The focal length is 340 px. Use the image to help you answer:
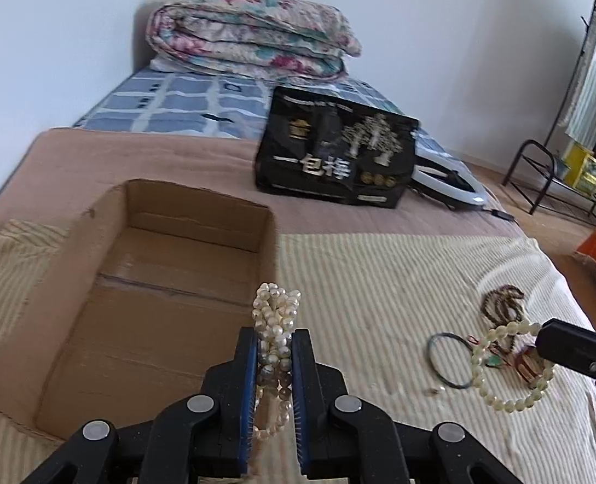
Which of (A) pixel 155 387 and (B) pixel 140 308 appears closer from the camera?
(A) pixel 155 387

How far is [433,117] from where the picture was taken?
5.892 feet

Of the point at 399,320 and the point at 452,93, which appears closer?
the point at 399,320

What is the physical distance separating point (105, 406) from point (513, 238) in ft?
2.27

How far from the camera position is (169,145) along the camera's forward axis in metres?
0.52

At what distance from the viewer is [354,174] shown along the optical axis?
0.49 m

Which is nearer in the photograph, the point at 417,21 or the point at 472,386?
the point at 472,386

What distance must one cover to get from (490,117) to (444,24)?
27.77 inches

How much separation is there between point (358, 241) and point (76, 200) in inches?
14.62

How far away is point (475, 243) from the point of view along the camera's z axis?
1.683ft

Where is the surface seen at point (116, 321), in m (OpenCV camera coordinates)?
(-0.154, 0.068, 0.252)

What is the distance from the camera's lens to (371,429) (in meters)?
0.07

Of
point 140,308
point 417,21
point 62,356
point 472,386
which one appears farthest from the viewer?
point 417,21

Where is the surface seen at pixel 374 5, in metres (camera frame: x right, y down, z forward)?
(0.399, -1.165, 1.339)

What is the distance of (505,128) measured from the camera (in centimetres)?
188.1

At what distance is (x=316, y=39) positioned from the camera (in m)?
1.02

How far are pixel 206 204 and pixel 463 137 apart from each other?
2.06m

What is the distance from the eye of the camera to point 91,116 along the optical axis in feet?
2.03

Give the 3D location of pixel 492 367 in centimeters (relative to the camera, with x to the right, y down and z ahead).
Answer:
(22.6, 13.9, 32.0)

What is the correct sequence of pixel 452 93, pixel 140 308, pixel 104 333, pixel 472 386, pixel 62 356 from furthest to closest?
1. pixel 452 93
2. pixel 472 386
3. pixel 140 308
4. pixel 104 333
5. pixel 62 356

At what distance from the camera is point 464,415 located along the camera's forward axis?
266mm

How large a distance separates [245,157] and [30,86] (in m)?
0.40

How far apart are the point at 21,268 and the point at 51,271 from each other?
107mm
